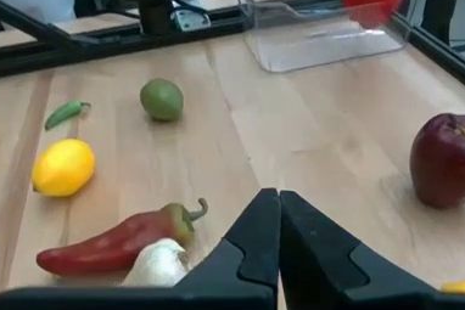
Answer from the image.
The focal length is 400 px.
Operator: If a lamp at the camera lit two equally pale objects, which would get more light, the apple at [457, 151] or the green lime?
1. the green lime 2. the apple
Robot: 2. the apple
Operator: Printing this photo line by line beginning at the top, would the apple start printing earlier than the red pepper at [105, 254]?
1. no 2. yes
Robot: 2. yes
Operator: If this photo is mirrored horizontally, which side of the apple will the red pepper at [105, 254] be on, right or left?
1. left 2. right
Robot: 2. right
Operator: Is the apple lost if only the right half of the frame is kept?
1. no 2. yes
Robot: 1. no
Operator: Which way should the green lime slide to get closer to the centre of the photo, left or right?
1. right 2. left
Robot: 1. right
Operator: Suppose you stand behind the camera facing the same way. Which shoulder, right or left, is the yellow lemon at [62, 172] closer to?
1. left 2. right
Robot: 1. left
